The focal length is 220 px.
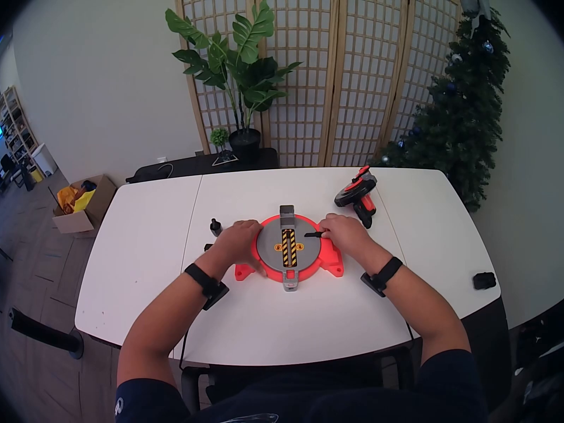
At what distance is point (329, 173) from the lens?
72.7 centimetres

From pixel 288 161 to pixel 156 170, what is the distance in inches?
34.50

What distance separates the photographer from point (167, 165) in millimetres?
1220

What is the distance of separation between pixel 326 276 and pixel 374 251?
157mm

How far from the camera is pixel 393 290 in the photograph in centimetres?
33.6

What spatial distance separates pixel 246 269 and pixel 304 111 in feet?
3.27

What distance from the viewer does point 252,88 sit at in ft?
2.69

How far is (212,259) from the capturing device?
36.7cm

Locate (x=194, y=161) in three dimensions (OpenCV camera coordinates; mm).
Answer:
(-550, -320, 1265)

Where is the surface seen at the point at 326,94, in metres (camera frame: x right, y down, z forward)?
(0.253, -0.662, 1.072)

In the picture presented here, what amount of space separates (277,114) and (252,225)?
91.2 centimetres

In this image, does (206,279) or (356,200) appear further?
(356,200)

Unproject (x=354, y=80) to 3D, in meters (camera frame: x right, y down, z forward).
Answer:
(0.403, -0.736, 1.000)

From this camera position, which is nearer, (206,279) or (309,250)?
(206,279)

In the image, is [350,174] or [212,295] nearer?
[212,295]

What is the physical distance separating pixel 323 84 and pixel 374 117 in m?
0.40

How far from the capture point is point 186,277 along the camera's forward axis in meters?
0.34

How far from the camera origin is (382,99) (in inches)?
42.92

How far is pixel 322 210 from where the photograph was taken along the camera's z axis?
1.999ft

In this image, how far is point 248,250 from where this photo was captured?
44.0 centimetres

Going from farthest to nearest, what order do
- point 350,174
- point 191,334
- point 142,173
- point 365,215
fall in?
point 142,173, point 350,174, point 365,215, point 191,334

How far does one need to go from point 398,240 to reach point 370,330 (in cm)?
27.3

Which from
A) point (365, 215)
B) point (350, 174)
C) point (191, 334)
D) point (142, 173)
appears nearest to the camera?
point (191, 334)
